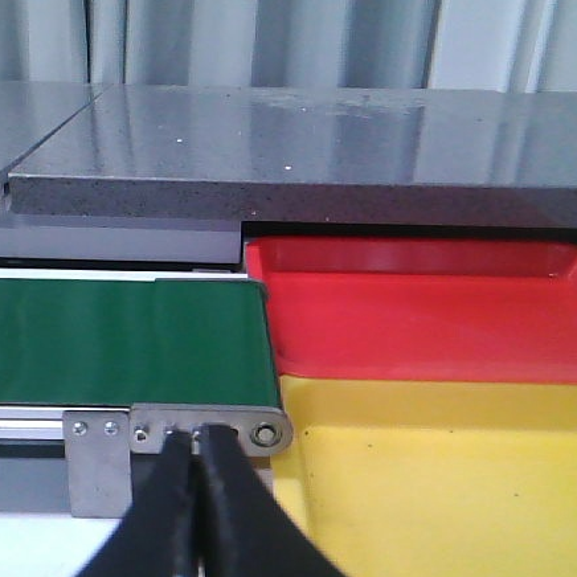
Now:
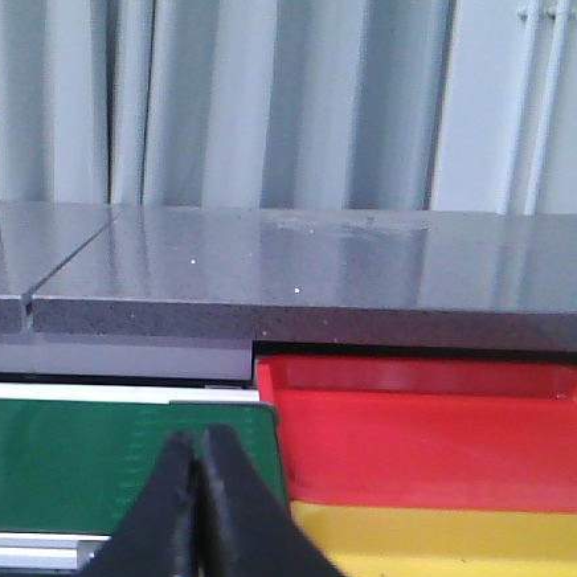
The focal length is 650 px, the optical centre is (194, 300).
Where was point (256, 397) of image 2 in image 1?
[245, 277]
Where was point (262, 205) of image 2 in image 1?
[252, 84]
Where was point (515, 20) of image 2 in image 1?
out of view
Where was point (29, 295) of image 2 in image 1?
[6, 173]
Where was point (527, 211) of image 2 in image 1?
[528, 89]
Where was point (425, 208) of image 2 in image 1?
[423, 86]
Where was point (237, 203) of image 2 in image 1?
[226, 82]
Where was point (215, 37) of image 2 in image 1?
out of view
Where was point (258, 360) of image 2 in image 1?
[247, 242]
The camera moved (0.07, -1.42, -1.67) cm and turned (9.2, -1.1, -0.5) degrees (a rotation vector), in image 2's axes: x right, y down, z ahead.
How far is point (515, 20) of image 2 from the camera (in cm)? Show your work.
Match in image 1: out of view, so can't triangulate
Estimated depth ≈ 111.6 cm
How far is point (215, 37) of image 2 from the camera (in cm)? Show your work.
Match in image 1: out of view, so can't triangulate
Estimated depth ≈ 119.5 cm
